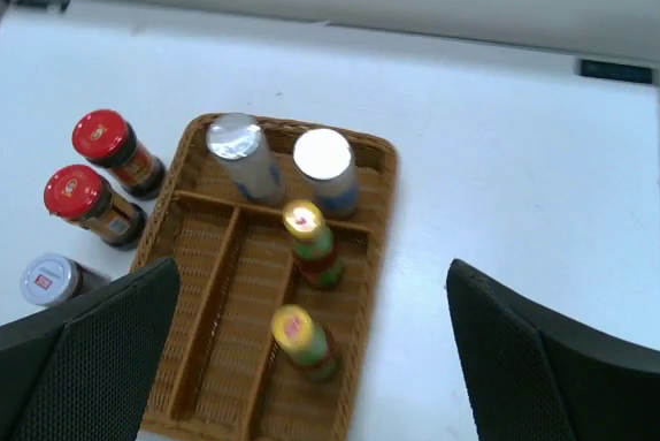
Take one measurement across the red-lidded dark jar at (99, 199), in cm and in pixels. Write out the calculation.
Real span: about 6.1 cm
Edge pixels: (84, 228), (108, 184)
Span in the image = sqrt((108 - 84)^2 + (228 - 184)^2) = 50 px
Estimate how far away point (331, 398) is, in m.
0.521
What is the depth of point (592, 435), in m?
0.068
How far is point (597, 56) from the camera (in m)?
0.659
